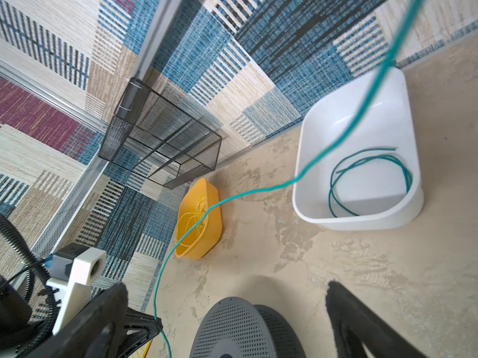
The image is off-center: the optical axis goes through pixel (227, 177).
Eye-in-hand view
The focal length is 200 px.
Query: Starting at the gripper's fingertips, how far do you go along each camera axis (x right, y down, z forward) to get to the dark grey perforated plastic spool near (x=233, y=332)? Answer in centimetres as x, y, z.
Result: 1.1, 17.1, 22.1
